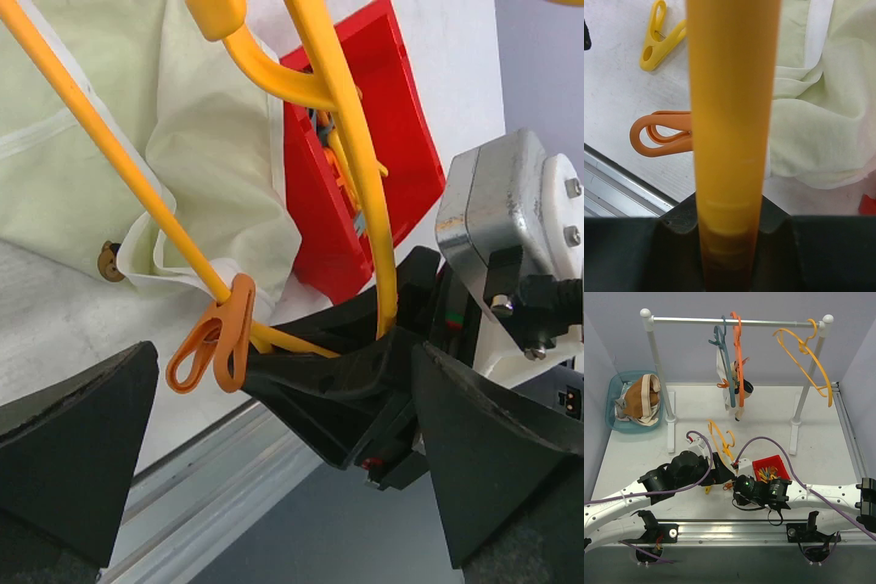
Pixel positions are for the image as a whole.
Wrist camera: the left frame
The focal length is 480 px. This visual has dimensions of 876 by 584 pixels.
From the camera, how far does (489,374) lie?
0.144 meters

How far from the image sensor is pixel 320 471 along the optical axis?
1.352ft

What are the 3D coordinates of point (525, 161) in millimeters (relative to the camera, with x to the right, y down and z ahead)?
(63, -35, 127)

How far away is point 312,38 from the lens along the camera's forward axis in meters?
0.104

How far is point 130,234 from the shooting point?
0.846 feet

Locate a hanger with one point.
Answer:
(346, 146)

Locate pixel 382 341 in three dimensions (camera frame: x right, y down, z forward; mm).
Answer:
(31, 17, 165)

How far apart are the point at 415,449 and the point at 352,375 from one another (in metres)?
0.047

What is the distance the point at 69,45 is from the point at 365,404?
231 mm

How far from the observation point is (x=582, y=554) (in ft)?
0.199

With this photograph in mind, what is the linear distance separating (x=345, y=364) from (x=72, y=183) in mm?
175

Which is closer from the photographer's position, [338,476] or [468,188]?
[468,188]

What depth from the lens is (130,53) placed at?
270 mm

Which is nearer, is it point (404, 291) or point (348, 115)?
point (348, 115)

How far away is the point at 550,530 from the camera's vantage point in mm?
65

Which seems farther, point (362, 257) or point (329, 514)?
point (329, 514)

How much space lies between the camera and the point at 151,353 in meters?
0.144

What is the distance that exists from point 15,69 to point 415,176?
10.49 inches
